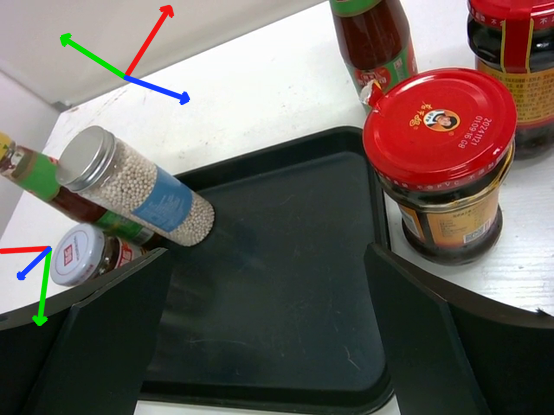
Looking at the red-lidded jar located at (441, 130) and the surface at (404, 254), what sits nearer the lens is the red-lidded jar located at (441, 130).
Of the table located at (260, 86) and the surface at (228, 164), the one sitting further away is the table located at (260, 86).
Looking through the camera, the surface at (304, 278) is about 30 centimeters away.
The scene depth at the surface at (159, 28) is 57 centimeters.
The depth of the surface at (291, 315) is 29 centimeters.
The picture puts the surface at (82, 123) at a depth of 66 centimeters.
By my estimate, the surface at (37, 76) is 71 centimeters from the camera.
